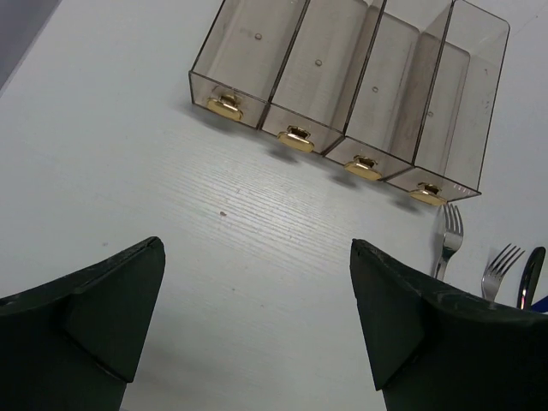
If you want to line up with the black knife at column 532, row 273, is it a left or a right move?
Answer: right
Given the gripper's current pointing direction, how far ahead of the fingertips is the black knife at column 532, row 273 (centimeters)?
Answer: ~12.0 centimeters
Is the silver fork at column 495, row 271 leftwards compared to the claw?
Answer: no
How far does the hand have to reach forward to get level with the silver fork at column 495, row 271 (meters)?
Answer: ~0.118 meters
